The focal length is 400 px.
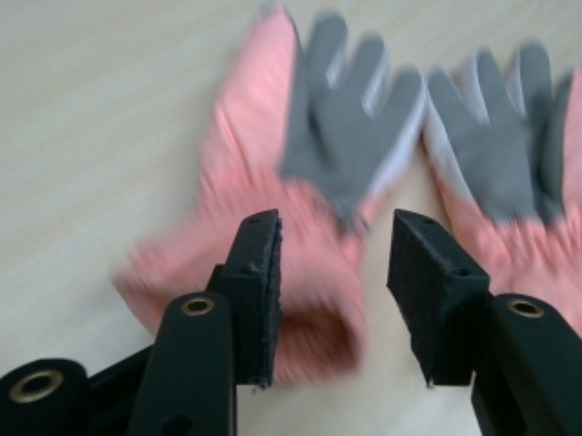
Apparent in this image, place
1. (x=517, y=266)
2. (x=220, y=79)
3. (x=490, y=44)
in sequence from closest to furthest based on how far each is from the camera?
(x=517, y=266)
(x=220, y=79)
(x=490, y=44)

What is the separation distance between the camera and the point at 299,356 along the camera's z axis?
0.516ft

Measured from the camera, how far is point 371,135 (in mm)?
226

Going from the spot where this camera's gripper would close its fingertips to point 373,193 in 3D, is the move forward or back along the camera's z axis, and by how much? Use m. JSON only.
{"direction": "forward", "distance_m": 0.099}

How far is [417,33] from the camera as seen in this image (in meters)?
0.301

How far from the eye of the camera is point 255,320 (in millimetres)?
75

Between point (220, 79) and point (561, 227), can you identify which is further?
point (220, 79)

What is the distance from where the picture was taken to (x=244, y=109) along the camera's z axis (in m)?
0.210

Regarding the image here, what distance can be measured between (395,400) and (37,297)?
0.166m

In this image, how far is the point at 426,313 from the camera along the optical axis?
0.267ft

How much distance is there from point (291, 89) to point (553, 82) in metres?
0.211

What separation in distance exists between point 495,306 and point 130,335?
155 millimetres

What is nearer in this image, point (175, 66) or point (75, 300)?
point (75, 300)

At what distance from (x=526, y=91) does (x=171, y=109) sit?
22.1 cm

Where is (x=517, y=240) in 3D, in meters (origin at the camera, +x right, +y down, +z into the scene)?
(0.120, 0.012, 0.206)

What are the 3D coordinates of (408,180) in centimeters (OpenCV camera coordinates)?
(6.9, -2.2, 23.0)

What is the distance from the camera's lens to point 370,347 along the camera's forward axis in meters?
0.181

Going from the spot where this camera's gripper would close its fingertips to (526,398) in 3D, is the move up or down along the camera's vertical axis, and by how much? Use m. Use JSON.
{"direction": "down", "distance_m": 0.018}

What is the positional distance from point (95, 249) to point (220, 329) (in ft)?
0.501

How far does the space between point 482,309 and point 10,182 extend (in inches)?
8.93

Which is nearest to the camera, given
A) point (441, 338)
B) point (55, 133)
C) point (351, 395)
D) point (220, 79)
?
point (441, 338)

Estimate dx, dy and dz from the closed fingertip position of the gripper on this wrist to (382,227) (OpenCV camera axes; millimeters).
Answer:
(37, -2, 100)

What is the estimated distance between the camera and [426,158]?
0.240 meters

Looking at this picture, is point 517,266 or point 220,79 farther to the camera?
point 220,79

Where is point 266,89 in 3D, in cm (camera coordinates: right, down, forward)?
(-1.3, -7.0, 21.5)

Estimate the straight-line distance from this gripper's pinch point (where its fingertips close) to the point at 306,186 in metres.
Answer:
0.096

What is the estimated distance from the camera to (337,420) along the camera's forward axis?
166 millimetres
